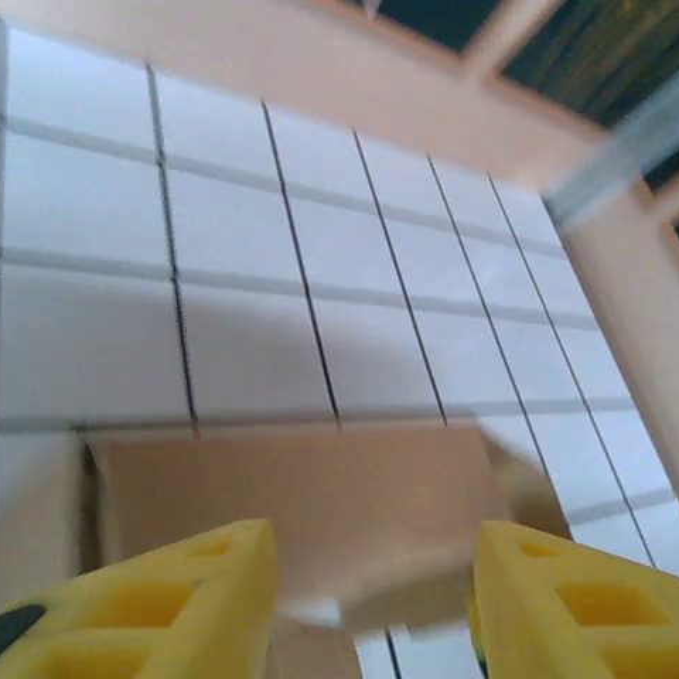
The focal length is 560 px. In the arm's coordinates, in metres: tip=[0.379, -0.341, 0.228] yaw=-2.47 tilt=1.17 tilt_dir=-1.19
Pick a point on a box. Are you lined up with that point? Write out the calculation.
Box: pixel (375, 509)
Going straight down, the gripper lands at: (85, 660)
Gap right in the image ≈ 0.048 m
Gap up in the image ≈ 0.035 m
Image right, in the arm's axes = (cos(yaw), sin(yaw)) = (cos(-2.47), sin(-2.47)) = (-0.783, -0.622)
Image up, in the arm's axes = (-sin(yaw), cos(yaw)) = (0.622, -0.783)
Move = gap right × image right + gap up × image up = 0.048 × (-0.783, -0.622) + 0.035 × (0.622, -0.783) = (-0.016, -0.057) m
Target = tip + move = (0.379, -0.341) + (-0.016, -0.057) = (0.363, -0.398) m
Length of the move = √((-0.016)² + (-0.057)²) = 0.059 m
Lined up (within 0.02 m)? 0.059 ≥ 0.02, so no
